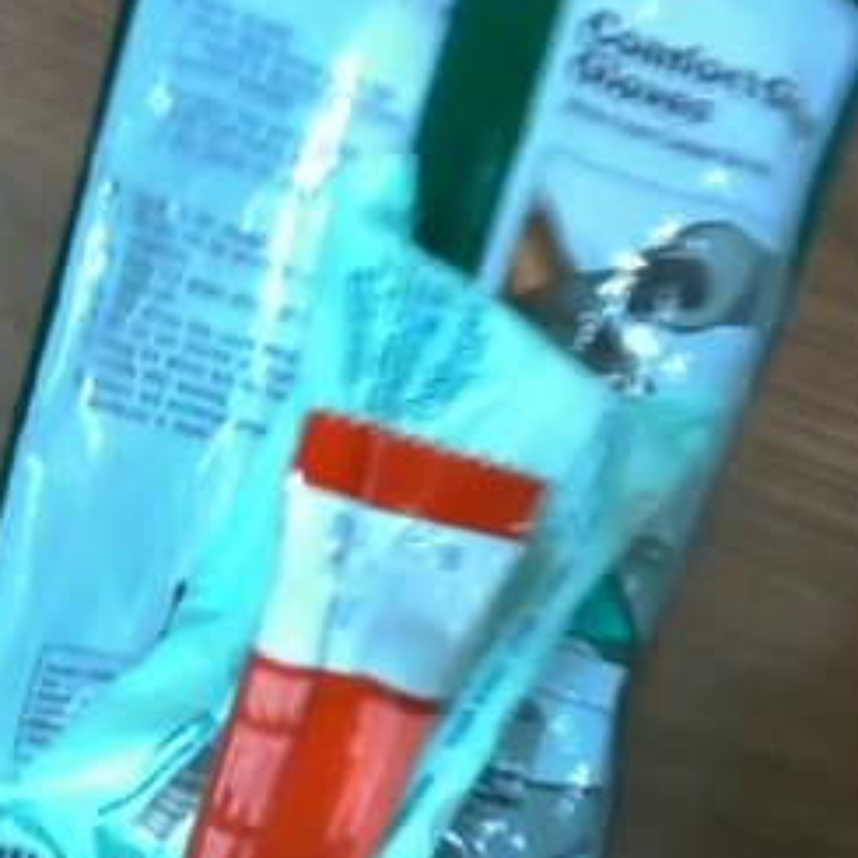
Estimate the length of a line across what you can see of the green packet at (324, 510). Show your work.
Actual size ≈ 12.1 cm
Endpoints: (18, 426), (659, 604)
Apparent size = √((659 - 18)² + (604 - 426)²) = 665 px
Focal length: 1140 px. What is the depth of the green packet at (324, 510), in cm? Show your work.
Depth = focal length · actual size / apparent size = 1140 · 12.1 / 665 = 20.7 cm
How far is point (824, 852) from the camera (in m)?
0.25
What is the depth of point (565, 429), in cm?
17.2
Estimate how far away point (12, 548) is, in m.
0.20
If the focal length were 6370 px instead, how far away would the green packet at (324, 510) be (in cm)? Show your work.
Depth = focal length · actual size / apparent size = 6370 · 12.1 / 665 = 115.9 cm
